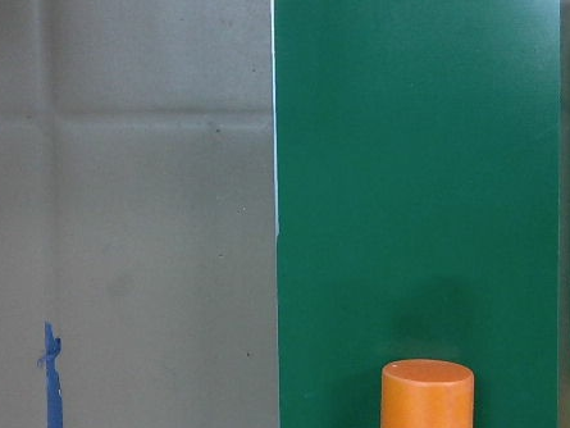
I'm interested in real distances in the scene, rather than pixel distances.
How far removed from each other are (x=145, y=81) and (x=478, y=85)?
0.212 meters

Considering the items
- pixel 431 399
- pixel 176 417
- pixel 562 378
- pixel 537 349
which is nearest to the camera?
pixel 431 399

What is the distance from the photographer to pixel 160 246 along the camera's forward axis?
0.396 meters

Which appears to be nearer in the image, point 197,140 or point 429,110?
point 429,110

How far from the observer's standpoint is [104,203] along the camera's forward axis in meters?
0.400

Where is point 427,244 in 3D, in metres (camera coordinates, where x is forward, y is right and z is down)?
(0.306, 0.075, 0.016)

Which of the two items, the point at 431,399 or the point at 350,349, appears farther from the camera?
the point at 350,349

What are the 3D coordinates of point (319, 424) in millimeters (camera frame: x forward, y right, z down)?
(314, 18, 113)

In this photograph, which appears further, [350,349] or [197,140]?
[197,140]

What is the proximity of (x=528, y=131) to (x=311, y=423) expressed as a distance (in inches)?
7.55

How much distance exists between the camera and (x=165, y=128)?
0.394 meters

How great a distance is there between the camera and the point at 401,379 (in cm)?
27.0

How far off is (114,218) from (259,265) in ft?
0.328

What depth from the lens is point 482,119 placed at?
301 mm

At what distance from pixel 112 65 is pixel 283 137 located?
0.151 m

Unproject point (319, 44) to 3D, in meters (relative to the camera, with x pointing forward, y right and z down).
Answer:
(0.308, 0.018, -0.087)

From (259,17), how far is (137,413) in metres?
0.272

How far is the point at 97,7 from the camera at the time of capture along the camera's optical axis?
397 mm

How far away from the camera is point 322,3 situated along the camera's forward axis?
30.7 cm

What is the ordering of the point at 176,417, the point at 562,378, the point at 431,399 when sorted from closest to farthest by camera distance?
the point at 431,399 < the point at 562,378 < the point at 176,417

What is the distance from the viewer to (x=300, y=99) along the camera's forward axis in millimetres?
310

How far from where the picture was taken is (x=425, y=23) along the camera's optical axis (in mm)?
303

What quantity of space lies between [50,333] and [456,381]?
273 millimetres
